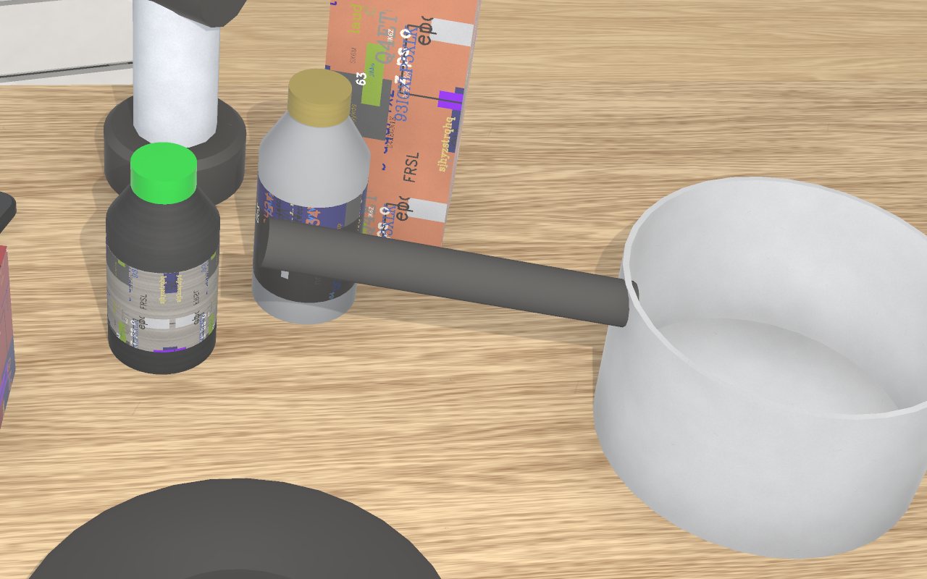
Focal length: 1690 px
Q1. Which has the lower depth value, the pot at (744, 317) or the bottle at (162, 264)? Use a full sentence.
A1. Between the pot at (744, 317) and the bottle at (162, 264), the lens is nearest to the bottle.

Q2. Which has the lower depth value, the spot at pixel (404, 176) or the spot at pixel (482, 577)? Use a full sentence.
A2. Between the spot at pixel (404, 176) and the spot at pixel (482, 577), the lens is nearest to the spot at pixel (482, 577).

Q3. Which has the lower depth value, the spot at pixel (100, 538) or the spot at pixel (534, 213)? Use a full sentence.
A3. Between the spot at pixel (100, 538) and the spot at pixel (534, 213), the lens is nearest to the spot at pixel (100, 538).

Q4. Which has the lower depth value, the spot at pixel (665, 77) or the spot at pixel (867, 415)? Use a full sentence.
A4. Between the spot at pixel (665, 77) and the spot at pixel (867, 415), the lens is nearest to the spot at pixel (867, 415).

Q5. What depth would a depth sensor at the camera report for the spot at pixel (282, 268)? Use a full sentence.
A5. The distance from the camera to the spot at pixel (282, 268) is 0.727m.

